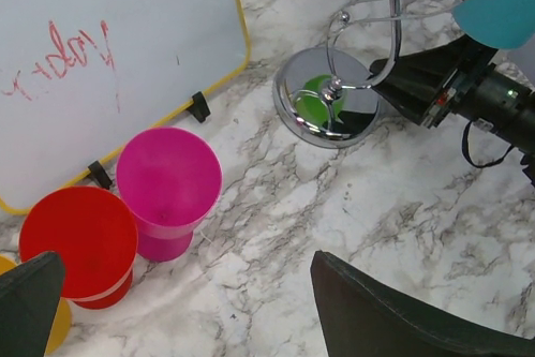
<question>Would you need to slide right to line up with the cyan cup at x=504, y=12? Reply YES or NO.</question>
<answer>YES</answer>
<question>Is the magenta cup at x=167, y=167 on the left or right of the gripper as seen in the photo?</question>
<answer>My answer: left.</answer>
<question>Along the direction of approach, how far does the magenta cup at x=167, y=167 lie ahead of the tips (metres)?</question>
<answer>Roughly 0.199 m.</answer>
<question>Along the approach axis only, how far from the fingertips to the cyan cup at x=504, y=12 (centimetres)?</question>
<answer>That'd be 30.2 cm.</answer>
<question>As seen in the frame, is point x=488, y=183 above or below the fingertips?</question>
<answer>Point x=488, y=183 appears above the fingertips in the frame.</answer>
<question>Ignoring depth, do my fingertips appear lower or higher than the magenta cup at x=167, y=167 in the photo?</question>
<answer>In the photo, the fingertips appear lower than the magenta cup at x=167, y=167.</answer>
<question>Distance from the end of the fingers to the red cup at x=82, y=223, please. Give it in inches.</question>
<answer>8.6 in, roughly.</answer>
